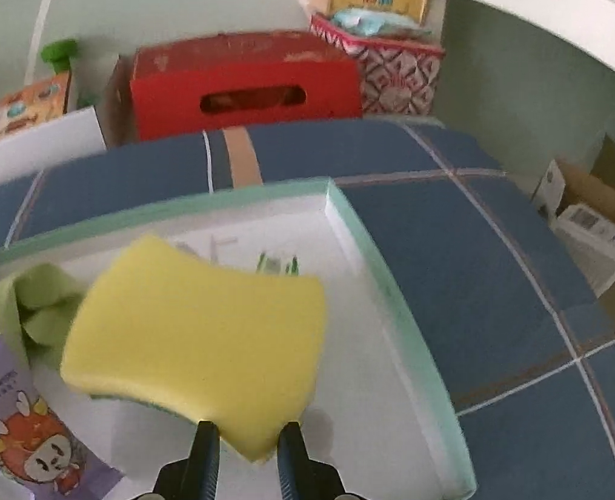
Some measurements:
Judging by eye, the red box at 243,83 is forty-nine centimetres from the camera.
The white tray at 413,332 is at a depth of twenty centimetres.
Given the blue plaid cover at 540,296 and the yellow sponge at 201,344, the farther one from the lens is the blue plaid cover.
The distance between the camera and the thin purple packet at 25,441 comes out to eleven centimetres.
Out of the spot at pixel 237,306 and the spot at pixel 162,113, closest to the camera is the spot at pixel 237,306.
